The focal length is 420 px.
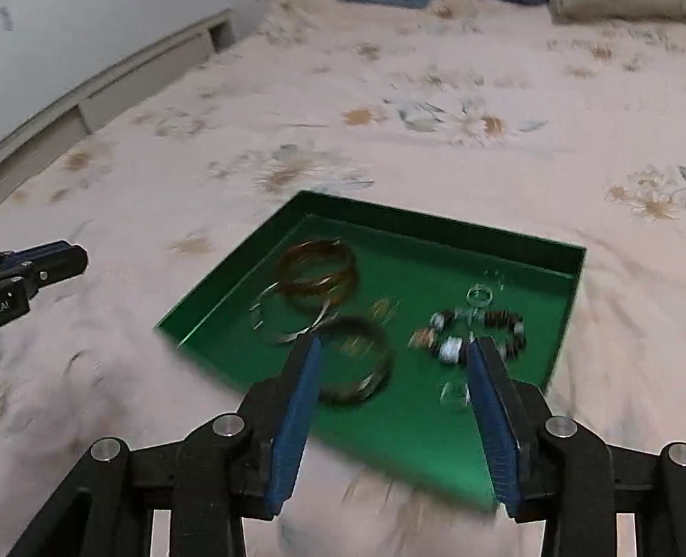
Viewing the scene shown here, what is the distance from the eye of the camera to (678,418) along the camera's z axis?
205 mm

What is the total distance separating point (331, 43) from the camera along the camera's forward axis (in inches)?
41.54

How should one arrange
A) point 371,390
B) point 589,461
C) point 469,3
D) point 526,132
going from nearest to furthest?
point 589,461, point 371,390, point 526,132, point 469,3

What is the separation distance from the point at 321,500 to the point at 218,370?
12.4cm

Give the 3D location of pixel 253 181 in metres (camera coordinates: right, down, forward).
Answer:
(-0.124, -0.130, 0.561)

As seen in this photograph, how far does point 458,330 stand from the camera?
31.1 cm

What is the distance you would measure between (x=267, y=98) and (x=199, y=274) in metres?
0.526

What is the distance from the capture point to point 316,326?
0.342 m

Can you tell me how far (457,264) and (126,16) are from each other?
1.713 meters

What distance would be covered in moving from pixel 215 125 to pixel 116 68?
103.3 cm

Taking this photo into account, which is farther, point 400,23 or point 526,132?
point 400,23

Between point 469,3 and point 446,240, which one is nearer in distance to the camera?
point 446,240

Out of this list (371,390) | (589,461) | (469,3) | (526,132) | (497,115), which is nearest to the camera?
(589,461)

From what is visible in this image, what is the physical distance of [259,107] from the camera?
78.5 centimetres

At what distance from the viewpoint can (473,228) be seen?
1.161 ft

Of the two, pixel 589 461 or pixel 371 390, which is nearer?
pixel 589 461

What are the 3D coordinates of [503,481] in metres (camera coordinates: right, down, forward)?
(0.031, 0.042, 0.075)

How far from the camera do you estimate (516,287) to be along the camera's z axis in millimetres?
332

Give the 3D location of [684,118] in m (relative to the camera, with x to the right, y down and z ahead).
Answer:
(0.514, -0.233, 0.451)

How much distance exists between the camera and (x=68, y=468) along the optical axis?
289mm

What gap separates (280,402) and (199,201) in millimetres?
516

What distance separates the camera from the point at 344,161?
0.542 metres

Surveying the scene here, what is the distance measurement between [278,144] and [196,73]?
654 millimetres
